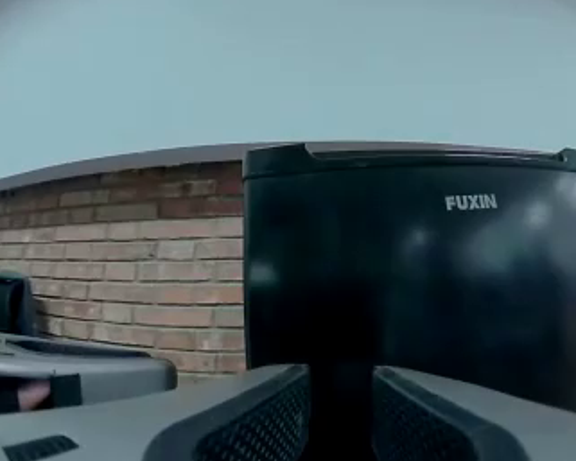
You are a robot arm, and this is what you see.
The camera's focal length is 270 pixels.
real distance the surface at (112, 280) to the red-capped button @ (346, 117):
No red-capped button in this image.
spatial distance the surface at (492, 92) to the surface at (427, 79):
209 millimeters.
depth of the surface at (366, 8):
697 millimeters.
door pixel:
(481, 305)
